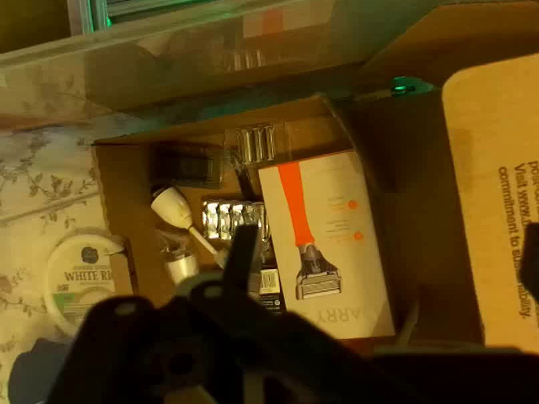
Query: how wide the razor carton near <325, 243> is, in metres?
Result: Looks like 0.109 m.
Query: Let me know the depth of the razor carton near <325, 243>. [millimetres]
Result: I'd estimate 491 mm.
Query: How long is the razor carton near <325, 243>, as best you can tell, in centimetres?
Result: Somewhere around 18.6 cm.
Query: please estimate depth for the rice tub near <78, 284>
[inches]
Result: Around 23.8 in.
